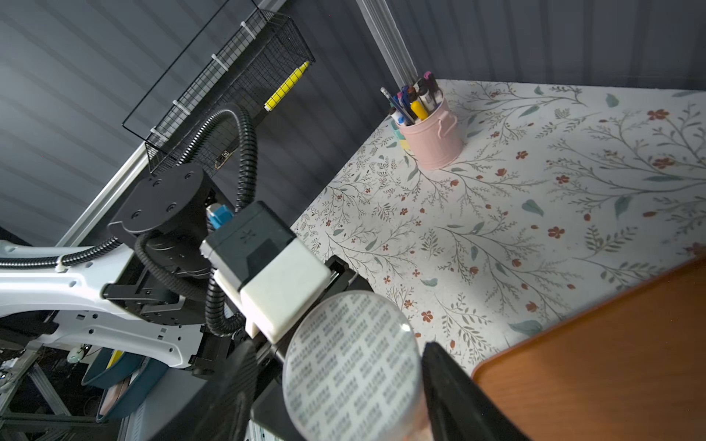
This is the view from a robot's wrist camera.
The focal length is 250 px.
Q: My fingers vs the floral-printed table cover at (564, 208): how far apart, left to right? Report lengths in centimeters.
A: Probably 29.8 centimeters right.
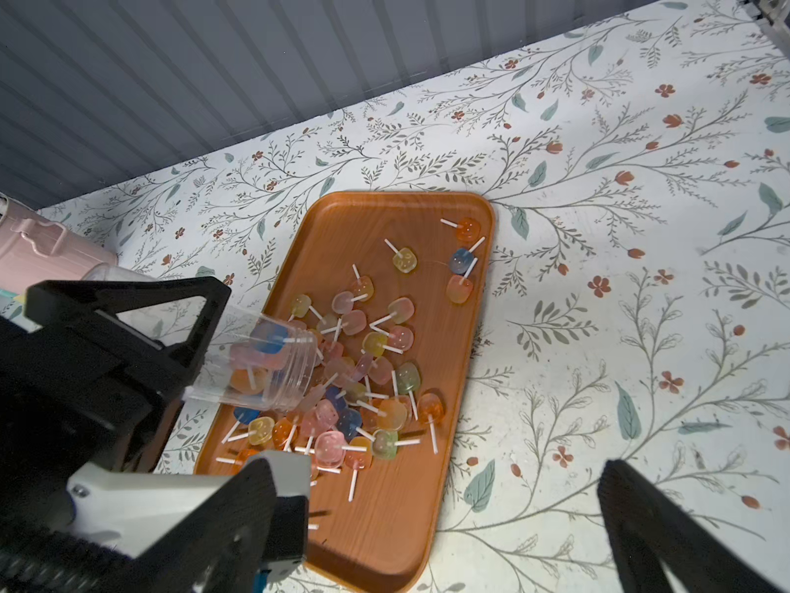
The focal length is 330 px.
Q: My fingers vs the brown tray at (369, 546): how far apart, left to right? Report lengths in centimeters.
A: Probably 5.2 centimeters left.
